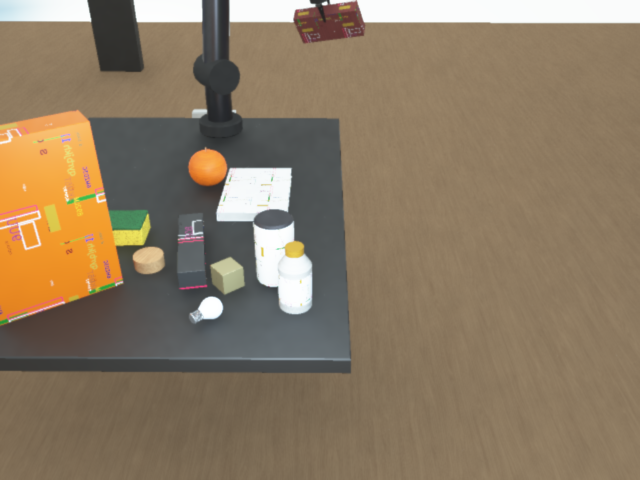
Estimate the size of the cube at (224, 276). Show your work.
Actual size ≈ 5.6 cm
Endpoints: (212, 281), (242, 269)
Size in the image = √((242 − 212)² + (281 − 269)²) = 32 px
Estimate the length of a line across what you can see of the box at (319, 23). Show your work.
Actual size ≈ 18.7 cm
Endpoints: (296, 27), (362, 17)
Size in the image = √((362 − 296)² + (27 − 17)²) = 67 px
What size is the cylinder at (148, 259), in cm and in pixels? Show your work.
Actual size ≈ 5.1 cm
Endpoints: (134, 263), (163, 257)
Size in the image = √((163 − 134)² + (263 − 257)²) = 30 px
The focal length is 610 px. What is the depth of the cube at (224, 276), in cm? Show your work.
Distance from the camera = focal length × actual size / size in the image = 610 × 5.6 / 32 = 106.8 cm
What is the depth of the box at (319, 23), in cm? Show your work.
Distance from the camera = focal length × actual size / size in the image = 610 × 18.7 / 67 = 170.3 cm
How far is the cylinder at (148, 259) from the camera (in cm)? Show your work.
Distance from the camera = focal length × actual size / size in the image = 610 × 5.1 / 30 = 103.7 cm
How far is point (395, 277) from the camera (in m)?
2.128
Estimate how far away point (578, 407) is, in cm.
162.9
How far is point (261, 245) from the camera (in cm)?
100.8
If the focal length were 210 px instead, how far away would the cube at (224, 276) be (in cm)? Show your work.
Distance from the camera = focal length × actual size / size in the image = 210 × 5.6 / 32 = 36.8 cm
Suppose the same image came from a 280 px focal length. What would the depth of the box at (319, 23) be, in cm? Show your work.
Distance from the camera = focal length × actual size / size in the image = 280 × 18.7 / 67 = 78.1 cm
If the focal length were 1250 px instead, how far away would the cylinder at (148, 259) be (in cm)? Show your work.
Distance from the camera = focal length × actual size / size in the image = 1250 × 5.1 / 30 = 212.5 cm
